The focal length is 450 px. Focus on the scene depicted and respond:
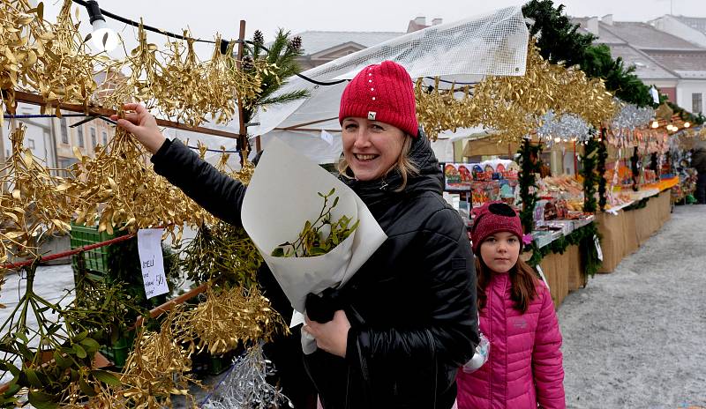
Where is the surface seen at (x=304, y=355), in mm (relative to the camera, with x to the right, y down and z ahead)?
(-145, 449, 1347)

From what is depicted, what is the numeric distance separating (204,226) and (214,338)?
0.46 m

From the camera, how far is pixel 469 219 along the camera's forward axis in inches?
191

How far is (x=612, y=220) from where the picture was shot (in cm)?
746

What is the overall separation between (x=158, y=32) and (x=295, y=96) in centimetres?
150

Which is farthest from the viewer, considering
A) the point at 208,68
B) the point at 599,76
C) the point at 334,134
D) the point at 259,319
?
the point at 334,134

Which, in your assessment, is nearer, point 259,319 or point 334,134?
point 259,319

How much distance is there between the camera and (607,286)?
21.6 feet

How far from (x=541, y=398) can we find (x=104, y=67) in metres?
2.34

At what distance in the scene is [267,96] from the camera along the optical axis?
7.84ft

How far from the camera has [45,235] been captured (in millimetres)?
1134

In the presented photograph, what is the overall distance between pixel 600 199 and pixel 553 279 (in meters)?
2.58

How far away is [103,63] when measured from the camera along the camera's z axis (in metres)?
1.22

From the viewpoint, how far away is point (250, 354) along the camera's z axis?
2.28 meters

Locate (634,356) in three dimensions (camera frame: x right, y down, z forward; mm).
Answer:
(2595, 1405, 4191)

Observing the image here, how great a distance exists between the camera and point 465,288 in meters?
1.15

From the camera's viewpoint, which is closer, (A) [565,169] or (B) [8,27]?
(B) [8,27]

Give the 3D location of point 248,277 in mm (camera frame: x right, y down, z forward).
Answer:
(-465, 324, 2018)

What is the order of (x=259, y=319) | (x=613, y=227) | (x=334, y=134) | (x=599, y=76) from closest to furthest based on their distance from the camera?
(x=259, y=319) < (x=599, y=76) < (x=334, y=134) < (x=613, y=227)

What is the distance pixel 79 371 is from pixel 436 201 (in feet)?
3.25

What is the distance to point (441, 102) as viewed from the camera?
12.3 ft

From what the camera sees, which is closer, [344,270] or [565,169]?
[344,270]

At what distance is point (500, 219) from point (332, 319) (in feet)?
5.19
